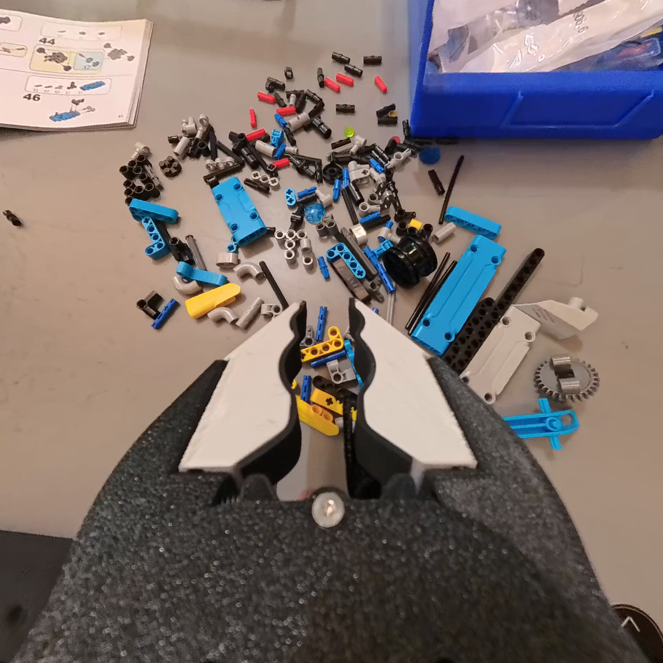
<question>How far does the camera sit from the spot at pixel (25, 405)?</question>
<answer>185 mm</answer>
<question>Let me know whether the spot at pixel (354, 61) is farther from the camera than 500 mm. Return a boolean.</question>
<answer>False</answer>
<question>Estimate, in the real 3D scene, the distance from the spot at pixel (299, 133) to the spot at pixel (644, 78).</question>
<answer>224 mm</answer>
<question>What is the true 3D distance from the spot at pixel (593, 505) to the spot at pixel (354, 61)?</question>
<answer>374 mm</answer>
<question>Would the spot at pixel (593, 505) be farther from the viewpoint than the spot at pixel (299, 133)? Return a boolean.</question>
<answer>False</answer>
